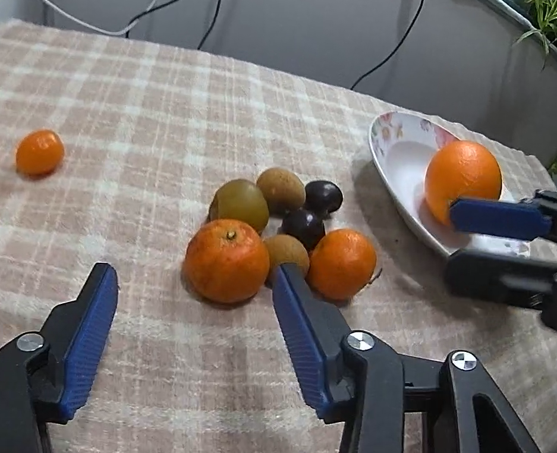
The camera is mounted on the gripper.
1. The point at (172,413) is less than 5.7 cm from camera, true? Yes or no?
No
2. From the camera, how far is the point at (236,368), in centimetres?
15.3 cm
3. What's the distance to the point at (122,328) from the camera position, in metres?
0.141 m
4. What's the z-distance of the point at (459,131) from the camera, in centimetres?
44.4 cm
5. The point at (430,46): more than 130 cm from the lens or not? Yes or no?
No
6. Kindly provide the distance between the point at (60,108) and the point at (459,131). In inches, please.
18.3 in
